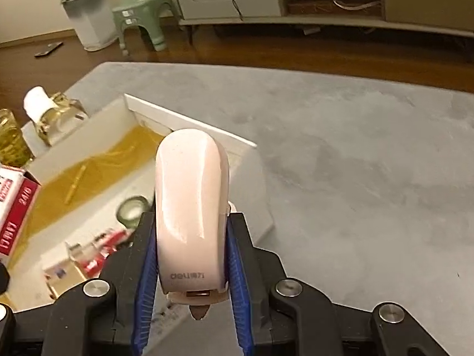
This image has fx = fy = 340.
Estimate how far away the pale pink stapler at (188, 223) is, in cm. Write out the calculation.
Real span ≈ 2.3 cm
Endpoints: (155, 224), (227, 223)
Span in the image = √((227 − 155)² + (224 − 223)²) = 72 px
Depth = focal length × real span ÷ span in the image = 340 × 2.3 ÷ 72 = 10.9 cm
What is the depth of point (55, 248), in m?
0.402
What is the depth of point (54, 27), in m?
3.230
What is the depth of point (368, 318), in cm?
6.8
